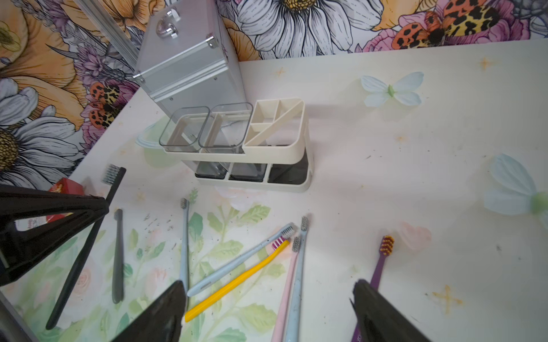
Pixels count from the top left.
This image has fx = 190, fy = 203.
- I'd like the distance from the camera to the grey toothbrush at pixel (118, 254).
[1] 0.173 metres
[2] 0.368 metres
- 2
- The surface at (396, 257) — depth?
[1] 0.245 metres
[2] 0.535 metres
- 1
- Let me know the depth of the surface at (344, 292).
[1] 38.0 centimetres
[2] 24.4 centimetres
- 2
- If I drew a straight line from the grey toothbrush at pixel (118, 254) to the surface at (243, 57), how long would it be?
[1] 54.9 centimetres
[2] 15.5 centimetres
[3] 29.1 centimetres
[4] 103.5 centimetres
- 1
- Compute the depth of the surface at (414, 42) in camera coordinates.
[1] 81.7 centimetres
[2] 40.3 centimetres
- 2
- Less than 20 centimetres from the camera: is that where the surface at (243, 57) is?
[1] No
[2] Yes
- 1
